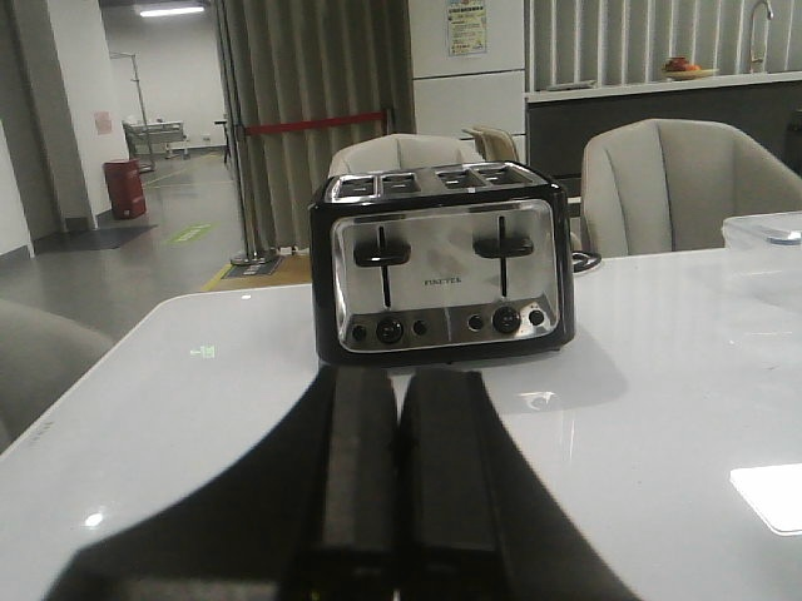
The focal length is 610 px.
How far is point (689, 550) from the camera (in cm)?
36.2
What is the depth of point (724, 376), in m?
0.562
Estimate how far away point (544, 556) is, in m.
0.071
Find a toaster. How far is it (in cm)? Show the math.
Pixel: (441, 263)
Edges: (312, 274), (569, 254)
Size in pixels = sqrt((569 - 312)^2 + (274 - 254)^2) = 258 px
Real size: about 25.1 cm
Distance from the camera = focal length * real size / size in pixels = 610 * 25.1 / 258 = 59.3 cm
